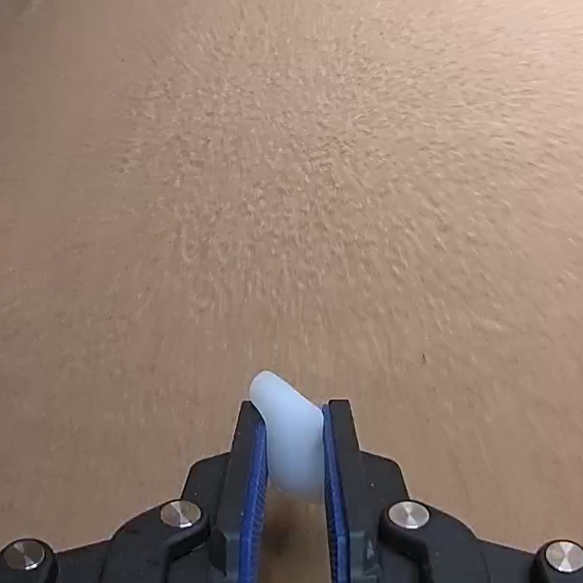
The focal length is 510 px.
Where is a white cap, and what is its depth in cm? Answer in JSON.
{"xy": [289, 444], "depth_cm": 12.1}
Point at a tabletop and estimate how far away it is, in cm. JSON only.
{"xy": [374, 126], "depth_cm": 17.6}
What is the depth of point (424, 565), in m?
0.066
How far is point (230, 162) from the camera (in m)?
0.189
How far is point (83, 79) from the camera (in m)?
0.233
